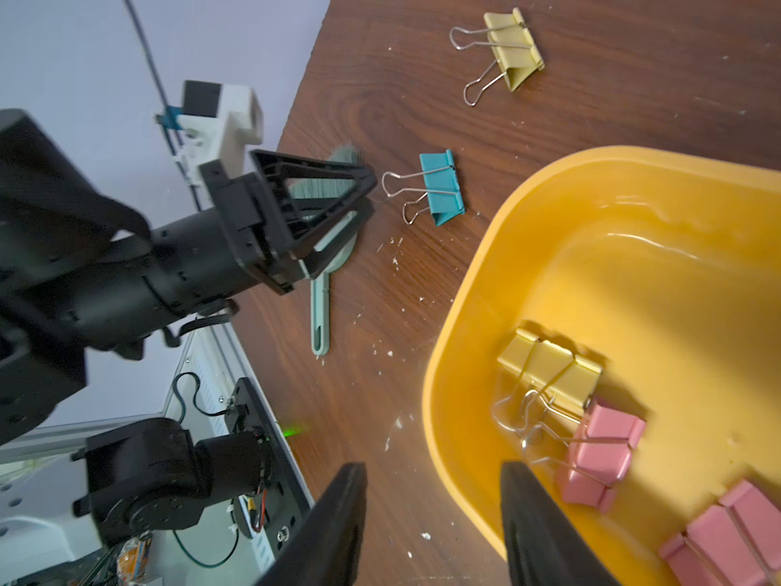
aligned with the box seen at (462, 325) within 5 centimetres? yep
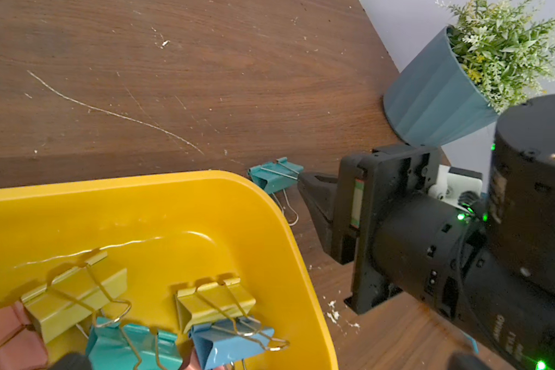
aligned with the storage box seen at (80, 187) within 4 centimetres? nope
